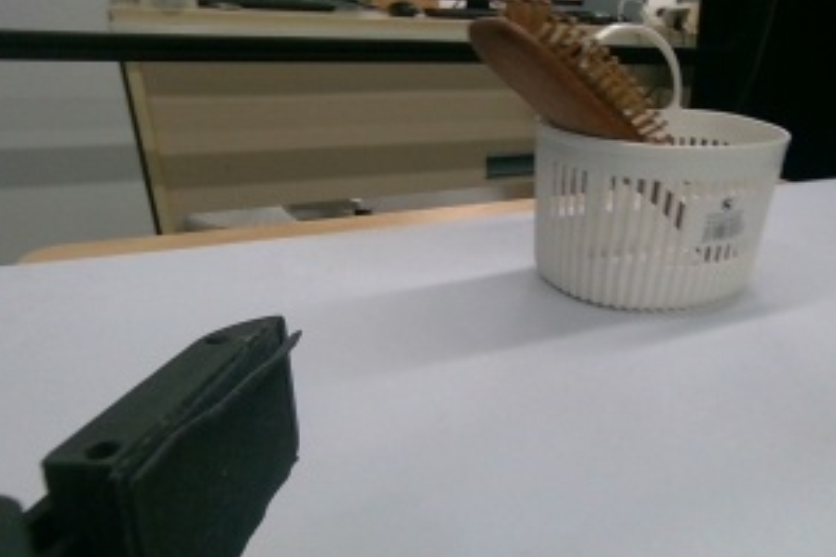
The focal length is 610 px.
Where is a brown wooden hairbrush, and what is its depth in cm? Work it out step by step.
Pixel: (546, 57)
Edges: (504, 17), (636, 141)
Size in pixels = √((636 - 504)² + (141 - 17)²) = 181 px
Actual size ≈ 9.3 cm
Depth = focal length · actual size / size in pixels = 610 · 9.3 / 181 = 31.3 cm
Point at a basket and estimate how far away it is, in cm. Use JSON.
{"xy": [650, 208], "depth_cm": 33.4}
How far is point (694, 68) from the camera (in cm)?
146.0
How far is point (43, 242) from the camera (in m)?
1.24
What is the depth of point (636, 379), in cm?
30.2
